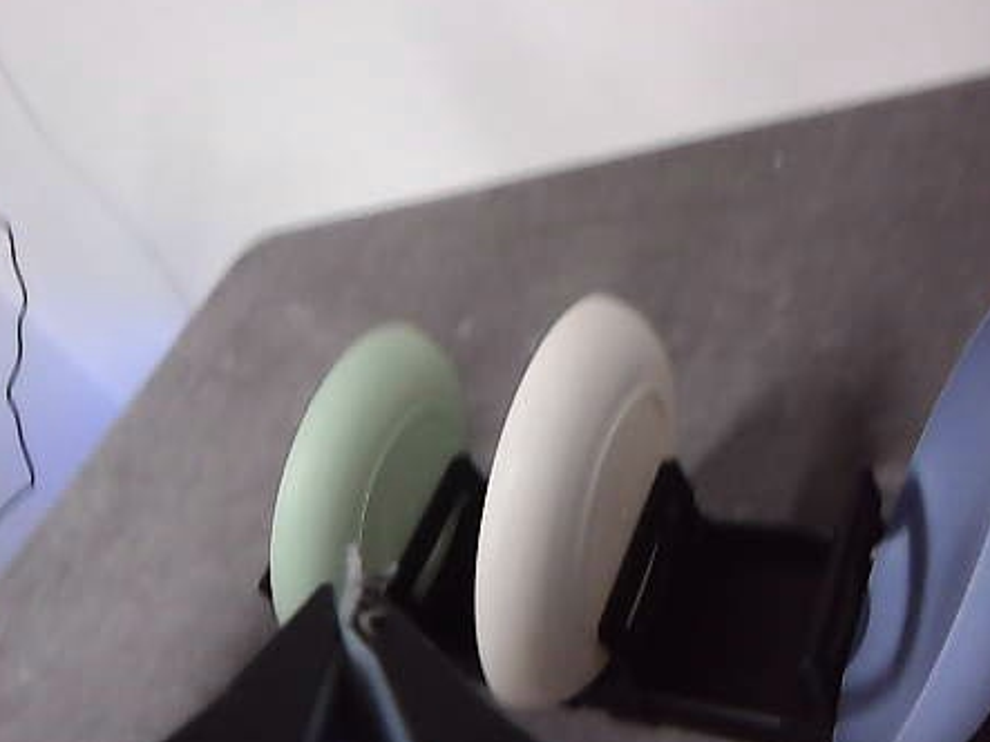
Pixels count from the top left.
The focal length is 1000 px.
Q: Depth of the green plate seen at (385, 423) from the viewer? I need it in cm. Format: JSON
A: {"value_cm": 52}
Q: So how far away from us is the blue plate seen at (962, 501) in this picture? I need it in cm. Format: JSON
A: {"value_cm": 44}
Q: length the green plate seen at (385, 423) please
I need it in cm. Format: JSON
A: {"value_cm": 17}
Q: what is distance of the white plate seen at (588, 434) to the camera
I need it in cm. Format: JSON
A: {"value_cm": 41}
